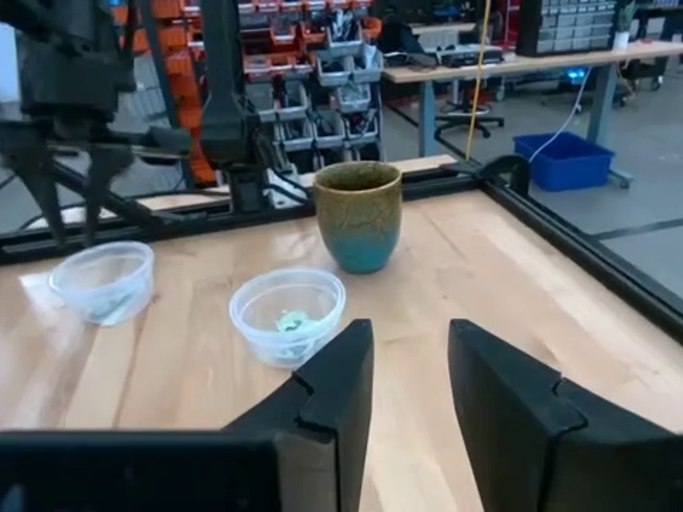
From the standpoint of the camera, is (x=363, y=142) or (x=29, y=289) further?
(x=363, y=142)

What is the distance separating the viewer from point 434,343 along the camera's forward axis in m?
0.430

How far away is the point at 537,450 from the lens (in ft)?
0.201

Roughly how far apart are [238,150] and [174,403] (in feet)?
1.161

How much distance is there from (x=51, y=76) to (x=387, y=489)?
1.231 feet

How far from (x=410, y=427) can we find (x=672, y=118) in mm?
4462

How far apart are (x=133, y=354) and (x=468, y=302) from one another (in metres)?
0.342

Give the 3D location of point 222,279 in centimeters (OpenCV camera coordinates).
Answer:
(-14.3, 2.9, 56.3)

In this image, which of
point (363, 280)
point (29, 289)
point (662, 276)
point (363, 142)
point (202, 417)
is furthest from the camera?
point (363, 142)

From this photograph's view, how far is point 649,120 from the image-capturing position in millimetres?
3677

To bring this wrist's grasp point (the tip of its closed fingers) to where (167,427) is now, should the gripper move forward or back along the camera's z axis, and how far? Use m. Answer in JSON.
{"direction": "forward", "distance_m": 0.266}

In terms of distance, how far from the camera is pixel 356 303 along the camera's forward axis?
0.495 m

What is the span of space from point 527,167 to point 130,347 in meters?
0.624

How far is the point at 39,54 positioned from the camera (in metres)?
0.338

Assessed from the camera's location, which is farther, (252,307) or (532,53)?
(532,53)

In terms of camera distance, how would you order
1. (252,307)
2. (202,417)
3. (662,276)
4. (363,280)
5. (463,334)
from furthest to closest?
1. (662,276)
2. (363,280)
3. (252,307)
4. (202,417)
5. (463,334)

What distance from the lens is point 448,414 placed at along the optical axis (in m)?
0.357

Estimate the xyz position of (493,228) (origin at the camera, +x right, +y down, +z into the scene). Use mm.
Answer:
(206, -37, 615)

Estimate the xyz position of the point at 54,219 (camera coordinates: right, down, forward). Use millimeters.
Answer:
(-224, -28, 368)

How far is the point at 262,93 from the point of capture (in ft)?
7.265

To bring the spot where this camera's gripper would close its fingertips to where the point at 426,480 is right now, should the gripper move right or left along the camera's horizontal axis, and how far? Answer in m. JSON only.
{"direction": "right", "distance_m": 0.043}

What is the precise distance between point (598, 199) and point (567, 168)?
245mm

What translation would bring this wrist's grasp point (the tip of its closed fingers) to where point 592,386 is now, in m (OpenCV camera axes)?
(0.191, 0.088, 0.257)

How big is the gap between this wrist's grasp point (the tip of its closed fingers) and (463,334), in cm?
1.7

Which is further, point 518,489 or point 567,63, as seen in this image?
point 567,63

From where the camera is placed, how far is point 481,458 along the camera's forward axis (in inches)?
3.23

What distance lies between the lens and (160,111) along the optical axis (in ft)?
8.061
